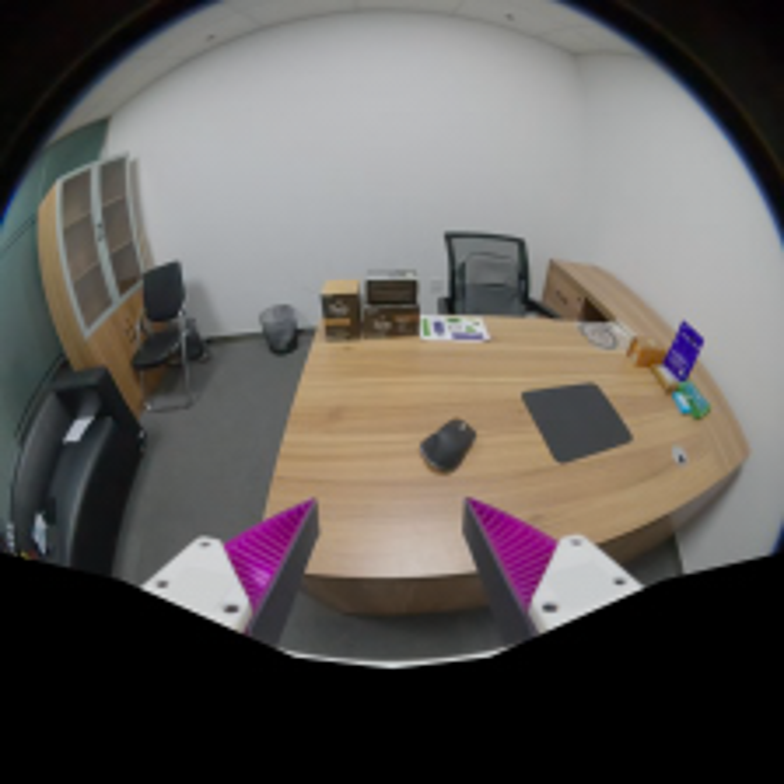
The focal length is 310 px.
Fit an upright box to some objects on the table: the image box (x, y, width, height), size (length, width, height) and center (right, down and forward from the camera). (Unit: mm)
1. black computer mouse: [420, 420, 56, 52], [109, 75, 46], [105, 96, 541] mm

